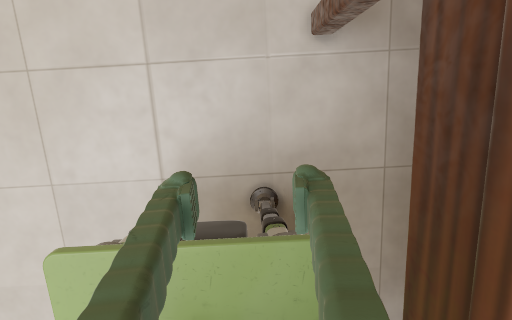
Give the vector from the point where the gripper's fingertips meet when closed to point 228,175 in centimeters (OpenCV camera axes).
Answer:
(-8.6, 2.6, 82.3)

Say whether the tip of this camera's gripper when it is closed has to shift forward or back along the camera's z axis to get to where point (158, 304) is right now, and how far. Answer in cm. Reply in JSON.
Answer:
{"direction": "back", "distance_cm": 10.7}

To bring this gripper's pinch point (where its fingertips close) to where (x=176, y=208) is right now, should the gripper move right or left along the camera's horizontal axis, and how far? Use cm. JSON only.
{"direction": "left", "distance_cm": 4.0}

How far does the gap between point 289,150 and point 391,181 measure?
1.218 ft

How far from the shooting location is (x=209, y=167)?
41.27 inches

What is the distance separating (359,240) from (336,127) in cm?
42.2

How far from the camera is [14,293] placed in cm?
115.3

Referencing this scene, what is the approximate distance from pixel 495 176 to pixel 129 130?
3.285 ft

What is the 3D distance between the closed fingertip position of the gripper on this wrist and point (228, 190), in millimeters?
843

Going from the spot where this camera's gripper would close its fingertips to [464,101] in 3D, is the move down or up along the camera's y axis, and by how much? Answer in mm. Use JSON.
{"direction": "up", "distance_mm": 77}

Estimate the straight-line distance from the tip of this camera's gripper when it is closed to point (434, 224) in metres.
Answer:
0.217

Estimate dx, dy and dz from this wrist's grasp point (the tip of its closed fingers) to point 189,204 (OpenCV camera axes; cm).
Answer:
(-3.4, 0.1, -3.6)

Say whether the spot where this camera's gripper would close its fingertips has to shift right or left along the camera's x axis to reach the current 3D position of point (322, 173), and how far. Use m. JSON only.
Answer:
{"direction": "right", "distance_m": 0.055}

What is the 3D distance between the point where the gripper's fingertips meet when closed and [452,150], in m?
0.200

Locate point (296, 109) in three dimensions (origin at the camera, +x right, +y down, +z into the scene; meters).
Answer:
(0.132, -0.165, 1.006)

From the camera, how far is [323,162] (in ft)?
3.435

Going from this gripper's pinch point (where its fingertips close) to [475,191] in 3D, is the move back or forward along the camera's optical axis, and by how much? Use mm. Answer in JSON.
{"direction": "forward", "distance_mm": 25}

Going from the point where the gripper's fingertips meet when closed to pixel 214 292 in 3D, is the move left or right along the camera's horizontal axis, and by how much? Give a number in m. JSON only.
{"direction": "left", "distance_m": 0.069}

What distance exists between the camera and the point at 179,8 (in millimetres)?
936

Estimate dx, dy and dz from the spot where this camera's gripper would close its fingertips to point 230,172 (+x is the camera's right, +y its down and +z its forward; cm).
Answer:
(-7.9, 1.6, 82.1)
